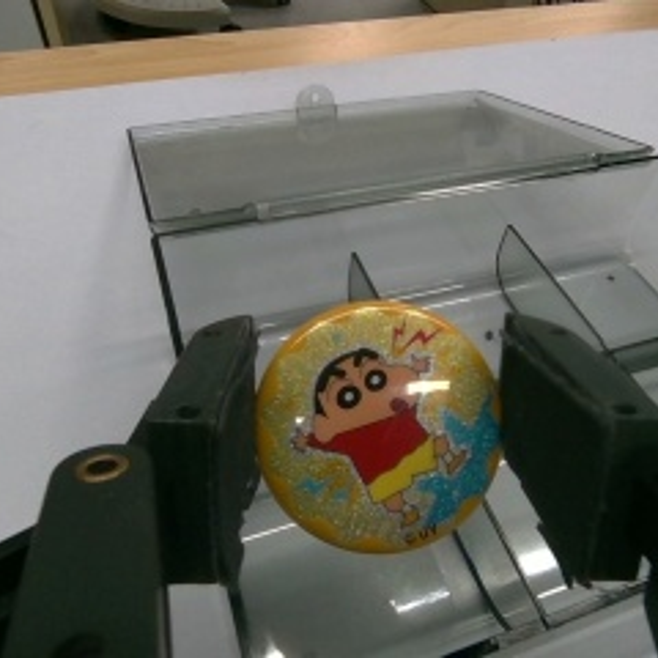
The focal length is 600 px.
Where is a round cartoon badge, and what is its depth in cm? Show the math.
Pixel: (376, 393)
Endpoints: (378, 302), (378, 552)
Apparent size = 552 − 302 = 250 px
Real size ≈ 3.8 cm
Distance from the camera = focal length × real size / apparent size = 600 × 3.8 / 250 = 9.1 cm
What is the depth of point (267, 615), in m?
0.145
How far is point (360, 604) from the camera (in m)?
0.148
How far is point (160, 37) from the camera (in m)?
1.672
